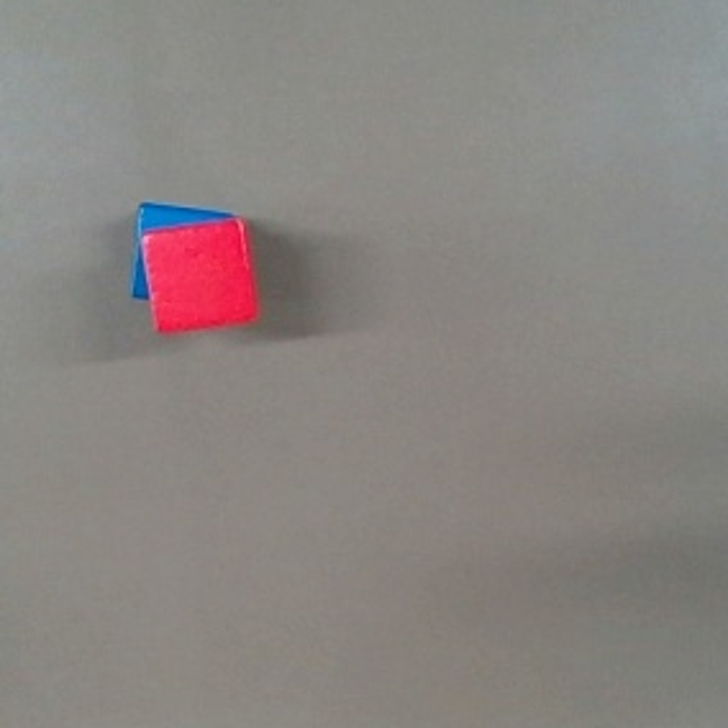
Tell me how wide the small matte red block is.
Answer: Approximately 4.7 cm.
